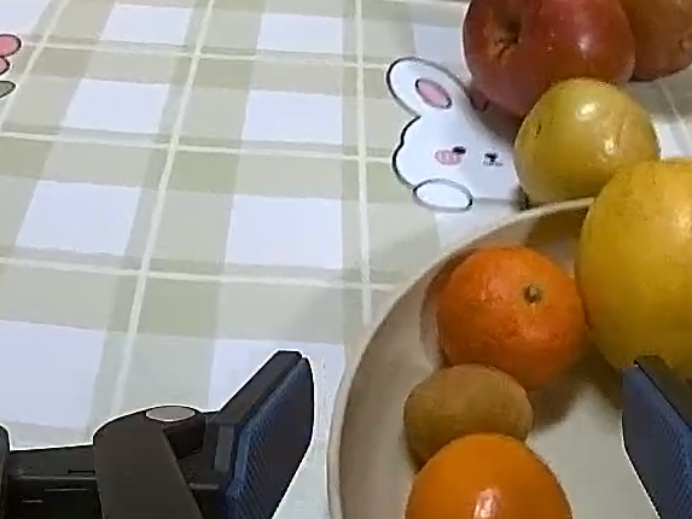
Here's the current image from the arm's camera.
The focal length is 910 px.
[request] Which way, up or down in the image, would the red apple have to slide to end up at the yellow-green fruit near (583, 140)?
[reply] down
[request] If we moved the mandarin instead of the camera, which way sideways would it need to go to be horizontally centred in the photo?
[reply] left
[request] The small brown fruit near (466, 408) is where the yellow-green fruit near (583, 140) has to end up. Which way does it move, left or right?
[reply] left
